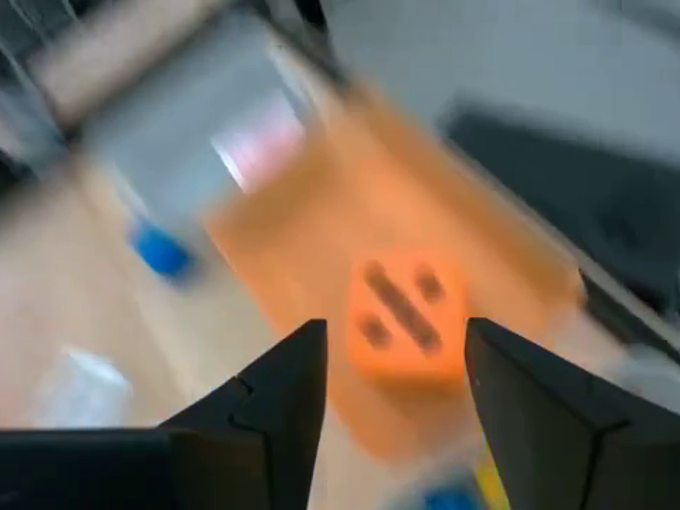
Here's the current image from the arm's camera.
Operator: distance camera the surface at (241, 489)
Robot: Roughly 2.0 in.
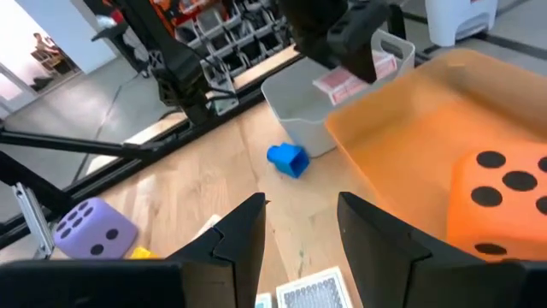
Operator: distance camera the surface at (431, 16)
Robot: Roughly 68.7 in.
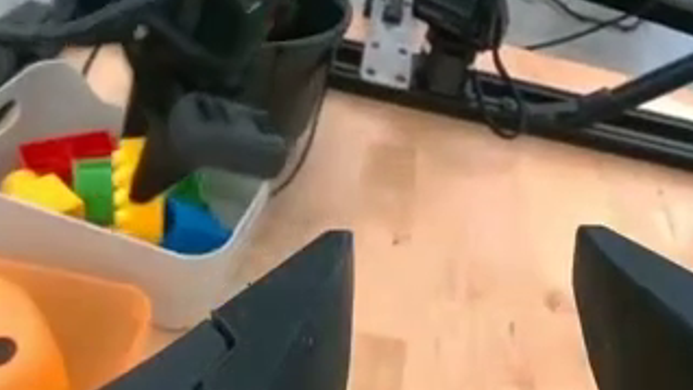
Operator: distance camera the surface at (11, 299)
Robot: Roughly 14.7 in.
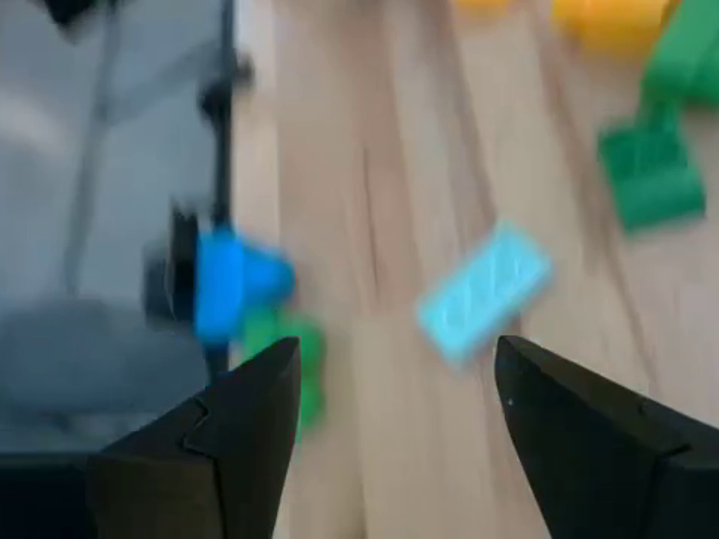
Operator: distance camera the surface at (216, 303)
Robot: Roughly 11.5 in.
